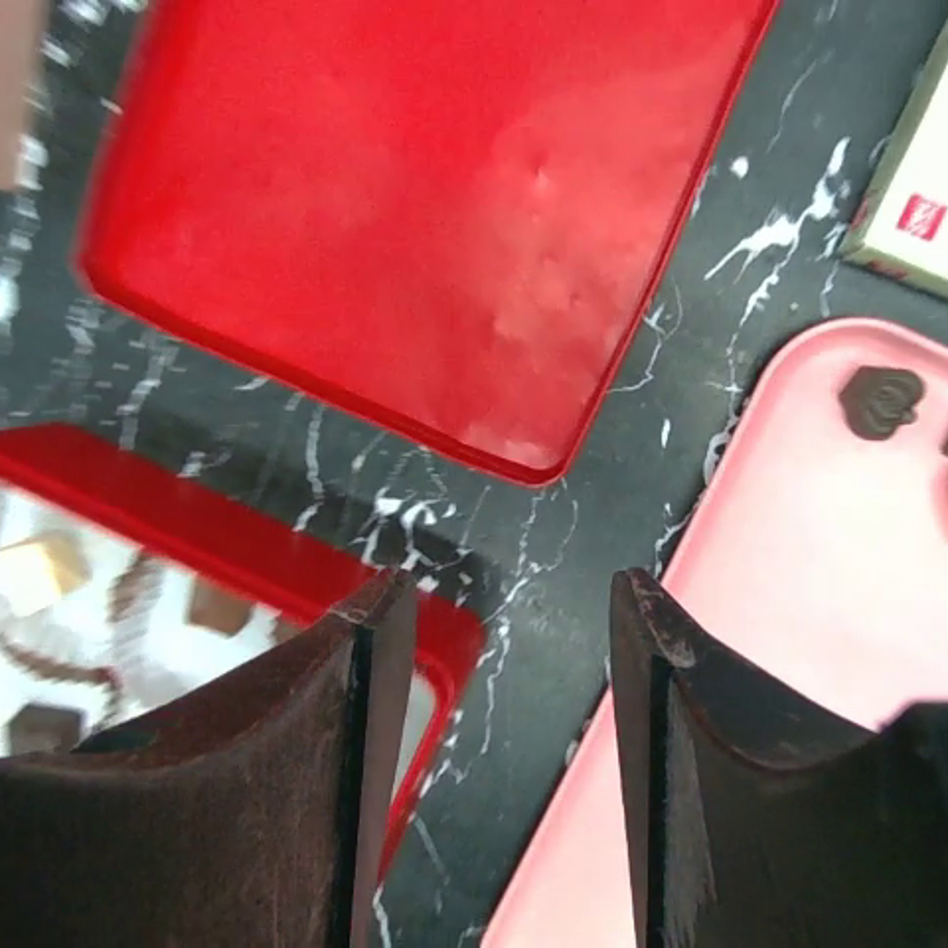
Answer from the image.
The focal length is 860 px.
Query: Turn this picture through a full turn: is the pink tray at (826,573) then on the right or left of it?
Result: Right
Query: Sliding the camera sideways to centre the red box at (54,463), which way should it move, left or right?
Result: Left
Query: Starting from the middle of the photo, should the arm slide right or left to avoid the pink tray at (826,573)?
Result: Left
